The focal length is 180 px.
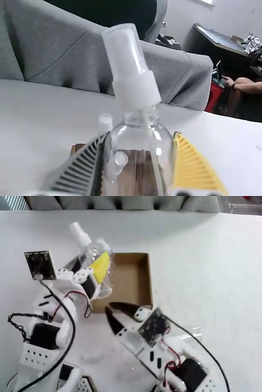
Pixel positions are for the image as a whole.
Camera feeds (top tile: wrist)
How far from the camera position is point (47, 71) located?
43.8cm

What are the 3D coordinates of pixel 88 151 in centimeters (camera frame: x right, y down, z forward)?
(-2.9, 3.6, 12.5)

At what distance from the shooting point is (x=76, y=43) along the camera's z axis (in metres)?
0.376

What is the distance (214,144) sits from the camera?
466mm

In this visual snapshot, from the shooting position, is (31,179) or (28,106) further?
(28,106)

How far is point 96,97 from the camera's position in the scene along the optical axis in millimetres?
481

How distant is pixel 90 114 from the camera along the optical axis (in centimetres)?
42.4

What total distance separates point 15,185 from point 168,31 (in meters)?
2.473

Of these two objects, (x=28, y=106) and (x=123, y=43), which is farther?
(x=28, y=106)

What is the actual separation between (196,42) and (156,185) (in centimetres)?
258.5

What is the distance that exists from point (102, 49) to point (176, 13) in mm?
2225

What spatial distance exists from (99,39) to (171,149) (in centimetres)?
30.1

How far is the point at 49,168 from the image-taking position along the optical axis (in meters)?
0.305

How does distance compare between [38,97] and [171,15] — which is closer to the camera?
[38,97]

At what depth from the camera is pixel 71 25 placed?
1.151 ft

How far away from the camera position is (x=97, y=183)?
10.9cm

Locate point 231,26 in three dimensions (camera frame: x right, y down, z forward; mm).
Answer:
(1289, -936, 2385)

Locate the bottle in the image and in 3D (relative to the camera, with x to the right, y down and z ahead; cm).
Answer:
[139, 142], at (0.5, 3.0, 12.4)
